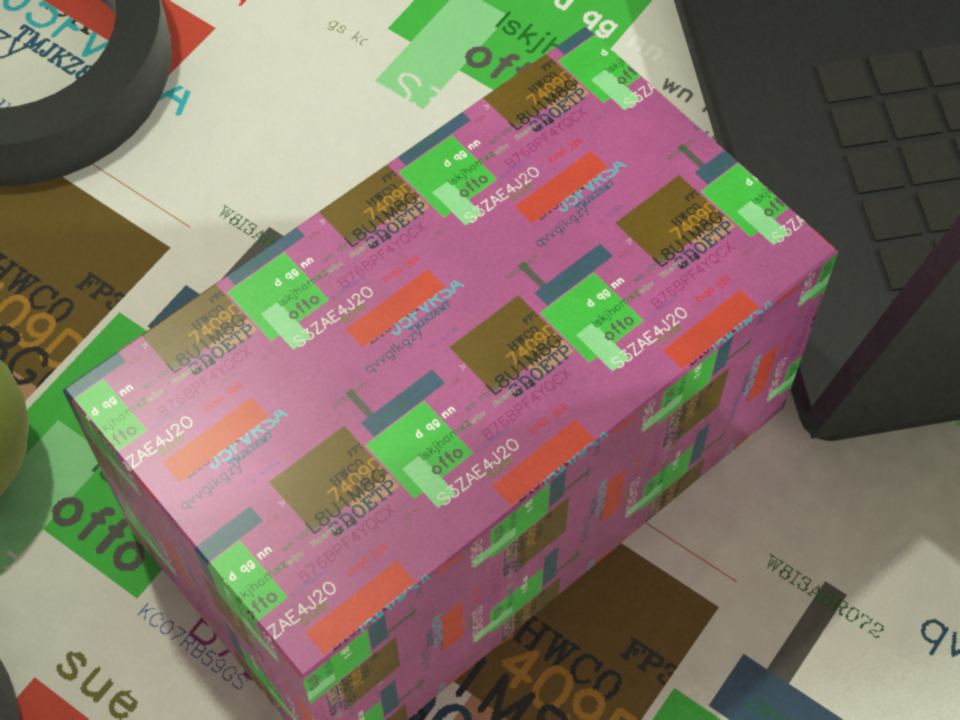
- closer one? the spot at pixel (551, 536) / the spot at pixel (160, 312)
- The spot at pixel (551, 536)
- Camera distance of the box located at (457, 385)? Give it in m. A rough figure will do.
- 0.44 m
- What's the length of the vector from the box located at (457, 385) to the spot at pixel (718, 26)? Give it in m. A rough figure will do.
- 0.22 m
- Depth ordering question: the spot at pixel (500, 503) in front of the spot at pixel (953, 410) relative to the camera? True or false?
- True
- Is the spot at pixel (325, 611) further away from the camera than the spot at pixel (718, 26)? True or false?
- False
